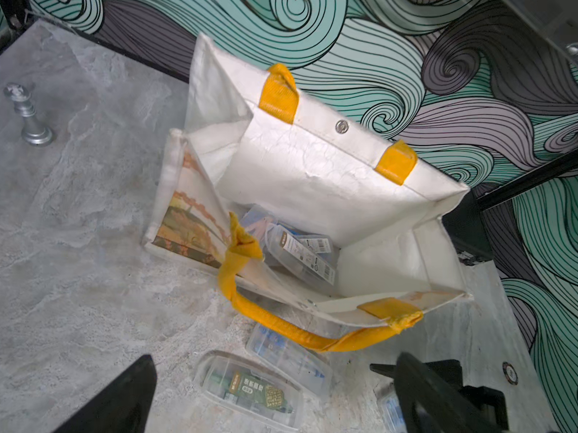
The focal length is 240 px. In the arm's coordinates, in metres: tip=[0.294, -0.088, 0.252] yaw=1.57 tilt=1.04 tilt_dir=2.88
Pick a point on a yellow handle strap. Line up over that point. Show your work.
Yellow handle strap: pixel (278, 102)
Where the gripper would land: (193, 368)
Offset right in the picture ≈ 0.025 m
Offset up in the picture ≈ 0.221 m
Picture right, in the arm's axes = (cos(yaw), sin(yaw)) = (cos(1.57), sin(1.57)) = (0.001, 1.000)
Picture up, in the arm's axes = (-sin(yaw), cos(yaw)) = (-1.000, 0.001)
Move = offset right × picture right + offset up × picture up = 0.025 × (0.001, 1.000) + 0.221 × (-1.000, 0.001) = (-0.221, 0.025) m
Target = tip + move = (0.294, -0.088) + (-0.221, 0.025) = (0.073, -0.063) m
Length of the move = √((-0.221)² + 0.025²) = 0.222 m
Already lined up (within 0.02 m)? 0.222 ≥ 0.02, so no
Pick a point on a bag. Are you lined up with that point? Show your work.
Bag: pixel (264, 148)
Where the gripper would land: (193, 368)
Offset right in the picture ≈ 0.026 m
Offset up in the picture ≈ 0.199 m
Picture right, in the arm's axes = (cos(yaw), sin(yaw)) = (cos(1.57), sin(1.57)) = (0.001, 1.000)
Picture up, in the arm's axes = (-sin(yaw), cos(yaw)) = (-1.000, 0.001)
Move = offset right × picture right + offset up × picture up = 0.026 × (0.001, 1.000) + 0.199 × (-1.000, 0.001) = (-0.199, 0.026) m
Target = tip + move = (0.294, -0.088) + (-0.199, 0.026) = (0.095, -0.062) m
Length of the move = √((-0.199)² + 0.026²) = 0.201 m
Lined up (within 0.02 m)? 0.201 ≥ 0.02, so no
